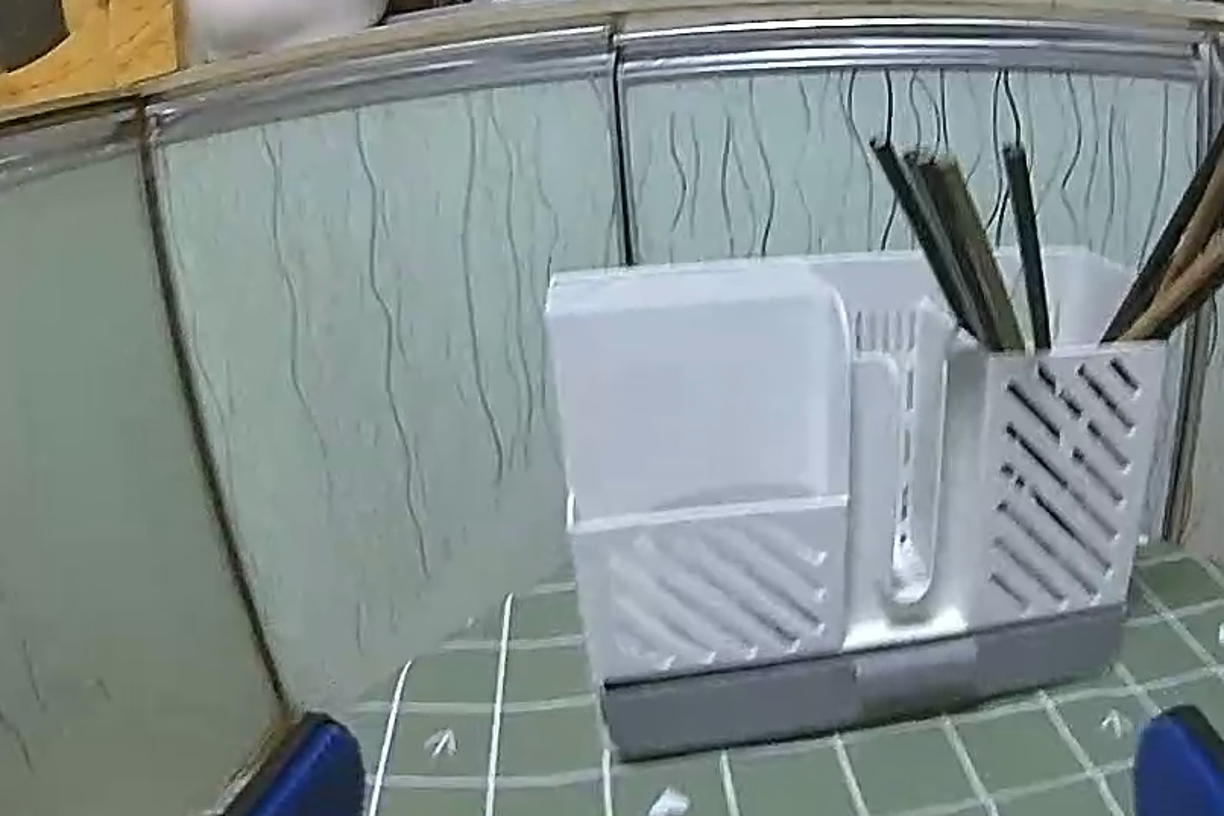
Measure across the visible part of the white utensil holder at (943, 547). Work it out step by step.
Real size ≈ 19.3 cm
Edges: (850, 257), (899, 712)
Size in the image = √((899 - 850)² + (712 - 257)²) = 458 px
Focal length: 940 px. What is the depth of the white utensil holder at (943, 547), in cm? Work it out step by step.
Distance from the camera = focal length × real size / size in the image = 940 × 19.3 / 458 = 39.6 cm
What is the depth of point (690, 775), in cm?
36.5
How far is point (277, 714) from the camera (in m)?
0.941
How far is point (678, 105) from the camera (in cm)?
65.5
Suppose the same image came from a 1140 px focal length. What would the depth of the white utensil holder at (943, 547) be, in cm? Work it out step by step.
Distance from the camera = focal length × real size / size in the image = 1140 × 19.3 / 458 = 48.0 cm
